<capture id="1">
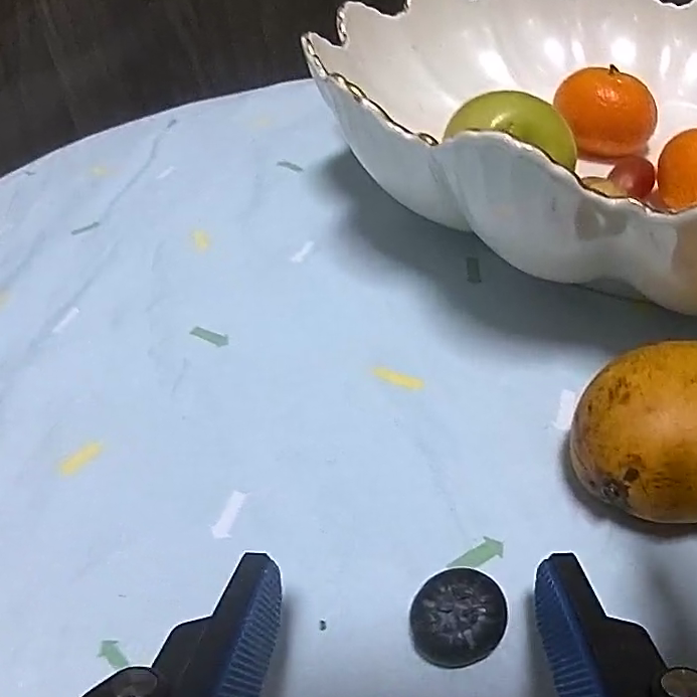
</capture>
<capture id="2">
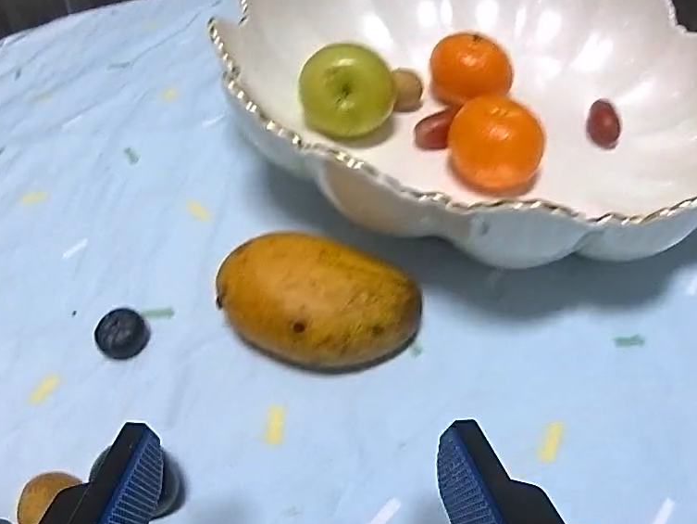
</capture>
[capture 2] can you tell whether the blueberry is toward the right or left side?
Left.
